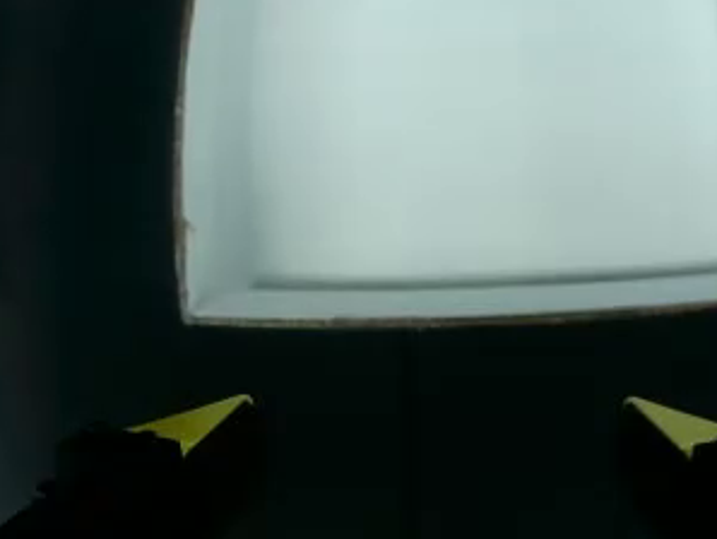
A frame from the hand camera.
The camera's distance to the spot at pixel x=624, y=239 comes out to 319 millimeters.
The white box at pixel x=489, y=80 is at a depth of 325 millimeters.
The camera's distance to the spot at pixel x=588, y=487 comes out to 344 millimeters.
